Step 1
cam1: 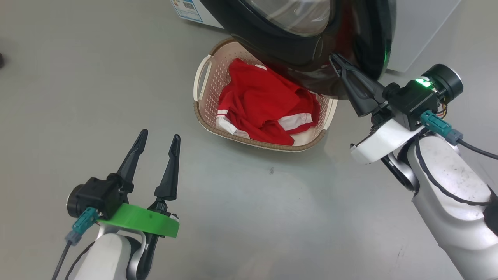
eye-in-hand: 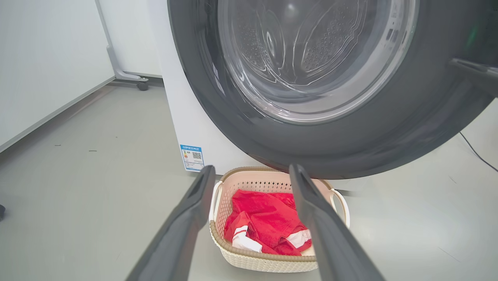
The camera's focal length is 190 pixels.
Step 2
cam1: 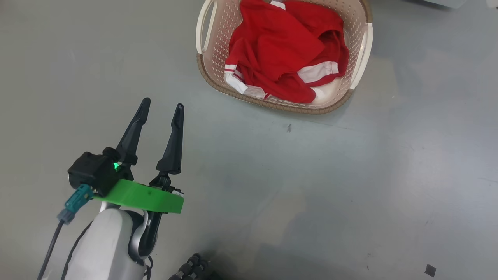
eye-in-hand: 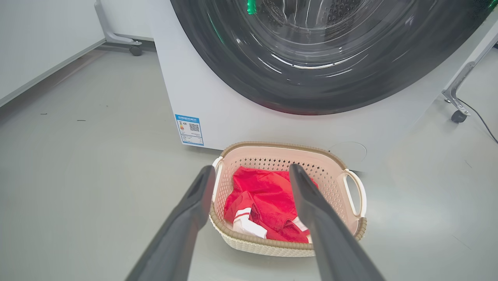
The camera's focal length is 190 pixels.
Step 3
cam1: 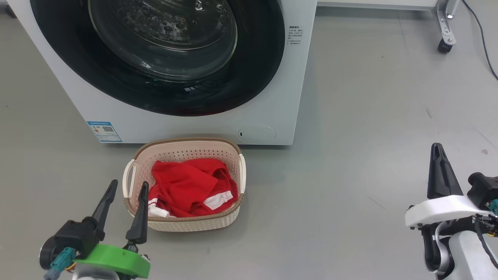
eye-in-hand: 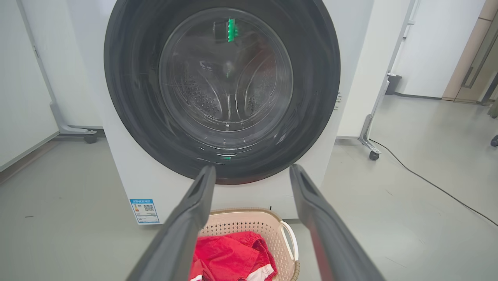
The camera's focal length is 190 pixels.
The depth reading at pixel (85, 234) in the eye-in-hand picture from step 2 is 34.6 cm.
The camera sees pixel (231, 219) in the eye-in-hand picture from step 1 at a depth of 42.5 cm.
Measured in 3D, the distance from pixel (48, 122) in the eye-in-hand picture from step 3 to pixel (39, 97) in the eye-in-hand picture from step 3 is 12.2 cm.
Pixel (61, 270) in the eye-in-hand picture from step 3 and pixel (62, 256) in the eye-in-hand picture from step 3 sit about 3.8 cm from each other.
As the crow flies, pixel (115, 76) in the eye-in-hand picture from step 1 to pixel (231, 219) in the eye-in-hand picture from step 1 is 100.7 cm.
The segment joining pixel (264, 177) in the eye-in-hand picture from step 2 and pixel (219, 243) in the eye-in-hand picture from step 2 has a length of 17.0 cm.
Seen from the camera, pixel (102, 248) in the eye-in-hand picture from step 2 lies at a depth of 34.0 cm.
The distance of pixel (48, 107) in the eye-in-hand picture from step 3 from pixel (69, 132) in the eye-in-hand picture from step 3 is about 13.9 cm.
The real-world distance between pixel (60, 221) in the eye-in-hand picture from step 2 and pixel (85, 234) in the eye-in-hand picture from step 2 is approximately 5.8 cm.
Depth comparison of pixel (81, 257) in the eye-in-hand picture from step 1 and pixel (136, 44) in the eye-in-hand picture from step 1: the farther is pixel (136, 44) in the eye-in-hand picture from step 1.
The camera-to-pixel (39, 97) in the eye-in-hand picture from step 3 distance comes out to 77.4 cm.
